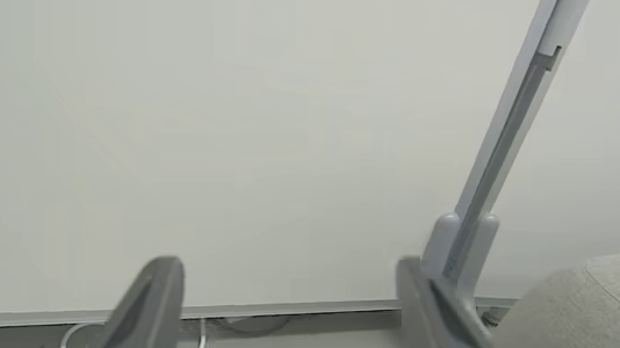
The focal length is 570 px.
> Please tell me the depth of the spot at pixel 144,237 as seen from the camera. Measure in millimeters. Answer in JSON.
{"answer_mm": 689}
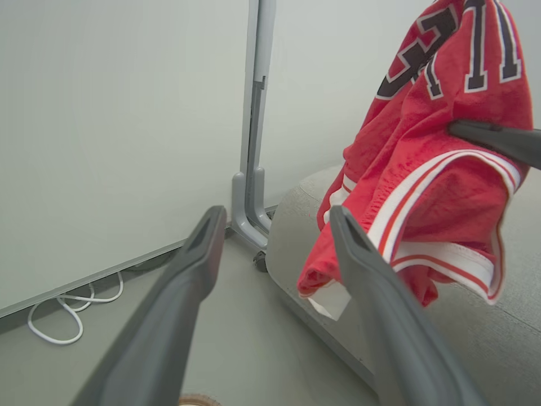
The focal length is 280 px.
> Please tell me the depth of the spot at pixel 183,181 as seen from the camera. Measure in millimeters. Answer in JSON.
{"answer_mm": 691}
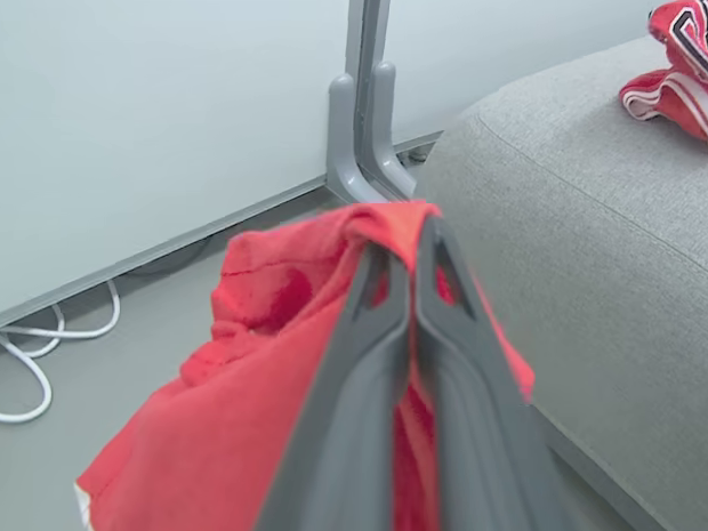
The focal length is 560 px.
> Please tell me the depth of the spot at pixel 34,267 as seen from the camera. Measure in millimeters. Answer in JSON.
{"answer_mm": 643}
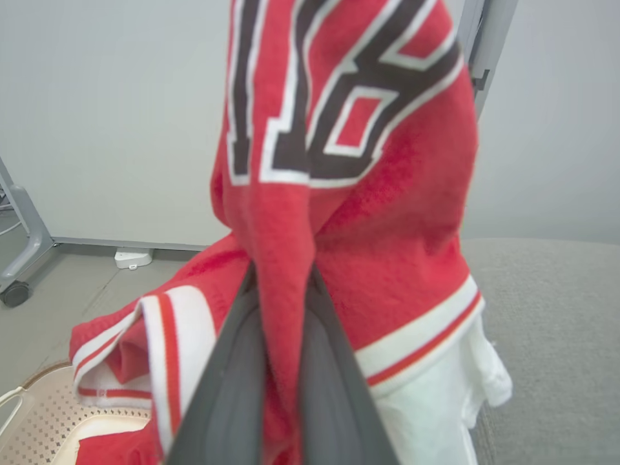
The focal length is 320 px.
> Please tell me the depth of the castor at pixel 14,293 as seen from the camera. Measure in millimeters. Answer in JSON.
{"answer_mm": 696}
